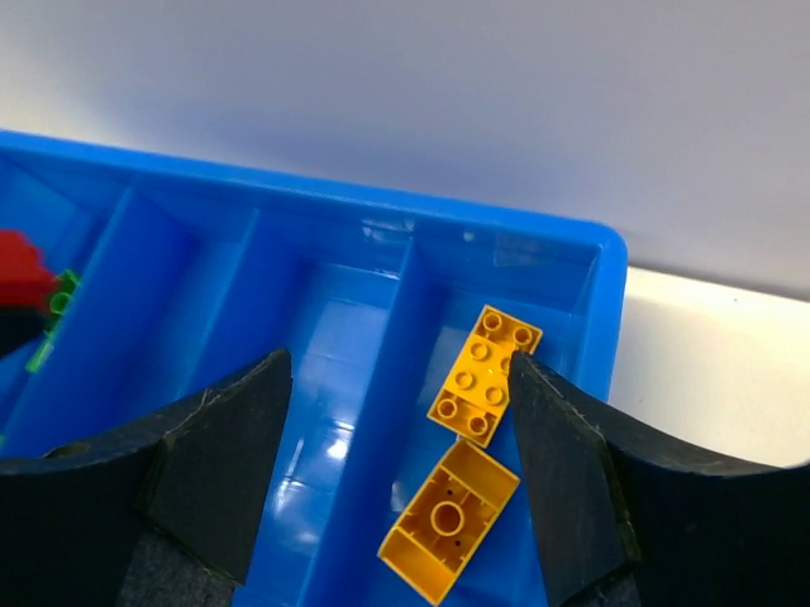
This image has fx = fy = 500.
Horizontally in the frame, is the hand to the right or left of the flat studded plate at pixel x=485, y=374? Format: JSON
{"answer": "left"}
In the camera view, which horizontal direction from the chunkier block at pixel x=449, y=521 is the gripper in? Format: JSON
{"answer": "left"}
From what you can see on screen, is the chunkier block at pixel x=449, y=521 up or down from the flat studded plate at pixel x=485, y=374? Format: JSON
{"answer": "down"}
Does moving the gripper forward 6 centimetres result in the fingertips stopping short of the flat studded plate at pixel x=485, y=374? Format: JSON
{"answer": false}
